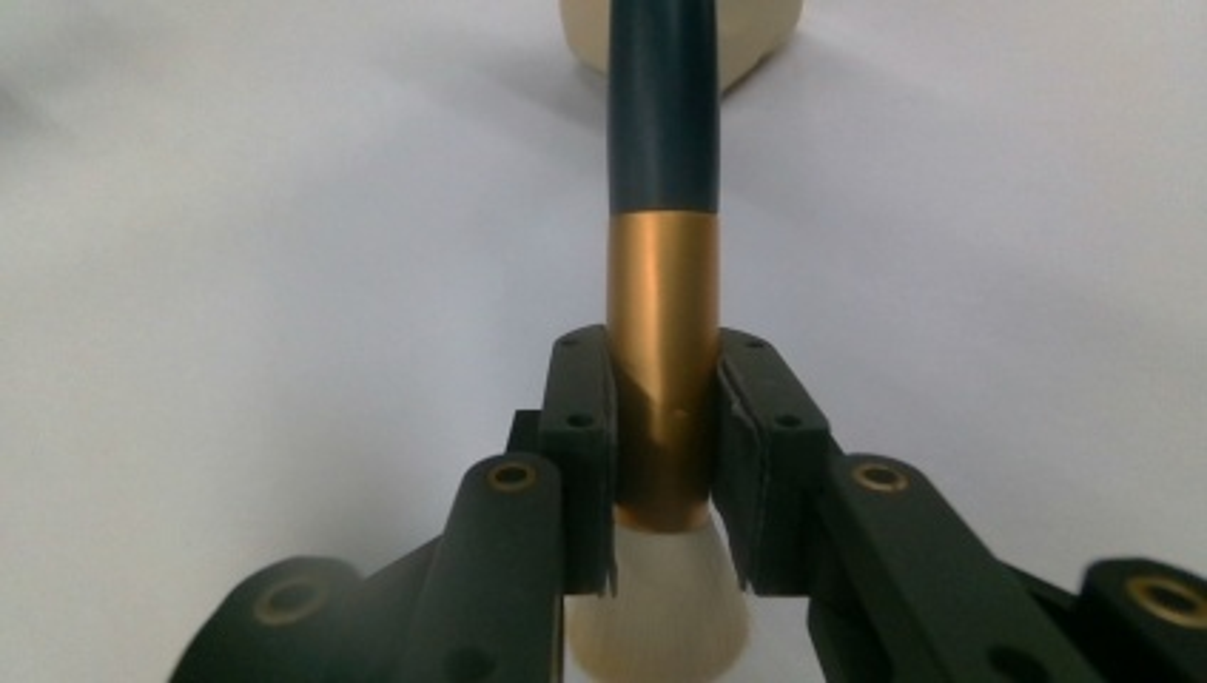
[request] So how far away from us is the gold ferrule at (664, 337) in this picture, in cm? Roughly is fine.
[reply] The gold ferrule at (664, 337) sits about 8 cm away.
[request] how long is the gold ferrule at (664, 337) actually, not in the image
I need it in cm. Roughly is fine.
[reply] That's around 4 cm.
